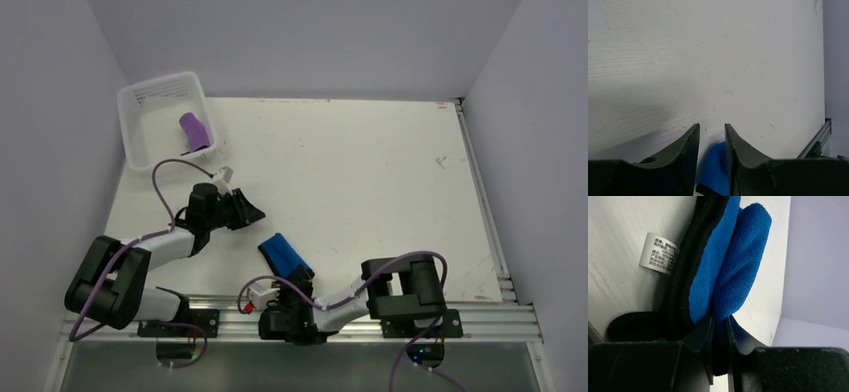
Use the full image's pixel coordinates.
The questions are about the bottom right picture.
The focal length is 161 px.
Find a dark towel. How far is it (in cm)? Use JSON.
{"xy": [675, 290], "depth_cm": 10.4}
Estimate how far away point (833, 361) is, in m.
0.03
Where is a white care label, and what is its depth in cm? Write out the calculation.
Pixel: (658, 254)
Endpoints: (654, 270), (664, 238)
Apparent size = √((664 - 654)² + (270 - 238)²) = 34 px
Actual size ≈ 2.2 cm
Depth = focal length · actual size / apparent size = 161 · 2.2 / 34 = 10.4 cm
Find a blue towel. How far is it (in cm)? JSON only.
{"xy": [743, 257], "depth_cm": 13.4}
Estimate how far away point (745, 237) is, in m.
0.13
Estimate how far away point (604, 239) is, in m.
0.08
